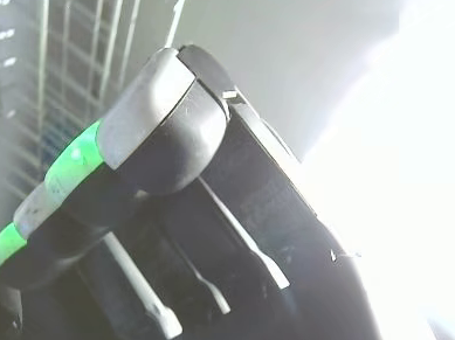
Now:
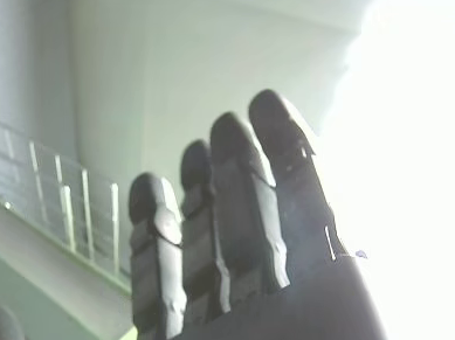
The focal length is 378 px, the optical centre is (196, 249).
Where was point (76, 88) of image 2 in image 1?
out of view
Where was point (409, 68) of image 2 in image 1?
out of view
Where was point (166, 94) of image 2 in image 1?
out of view
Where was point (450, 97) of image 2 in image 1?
out of view
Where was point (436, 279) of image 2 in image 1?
out of view
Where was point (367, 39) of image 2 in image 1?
out of view
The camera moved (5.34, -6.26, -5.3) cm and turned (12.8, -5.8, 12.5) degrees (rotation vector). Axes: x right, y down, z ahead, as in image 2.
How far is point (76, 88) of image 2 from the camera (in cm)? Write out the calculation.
Same point in image 1: out of view, so can't triangulate
Depth by eye ≈ 41.7 cm
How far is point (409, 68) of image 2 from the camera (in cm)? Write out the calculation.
Same point in image 1: out of view, so can't triangulate
Depth by eye ≈ 32.0 cm
